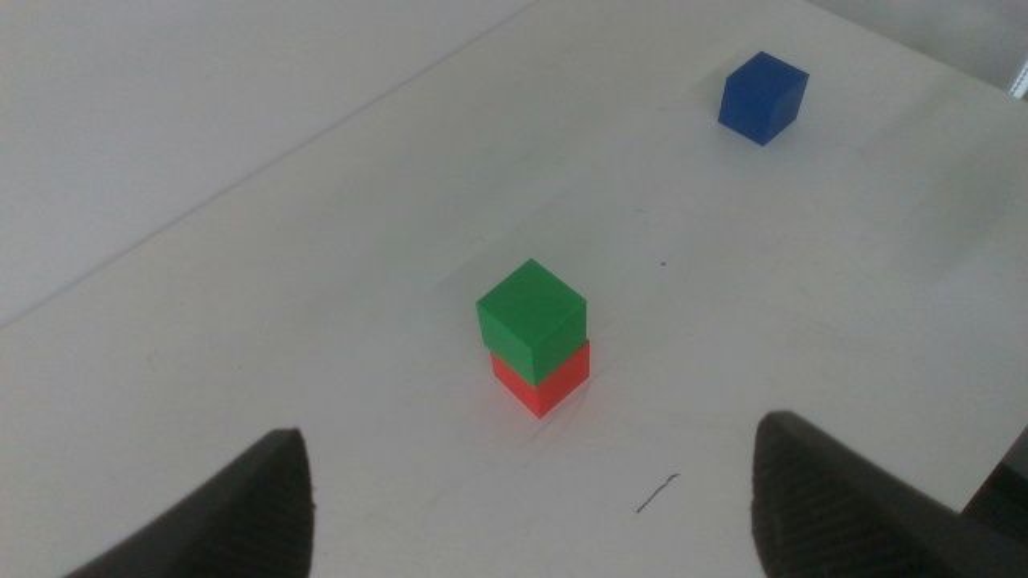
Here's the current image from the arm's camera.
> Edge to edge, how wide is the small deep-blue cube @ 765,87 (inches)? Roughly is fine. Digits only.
3
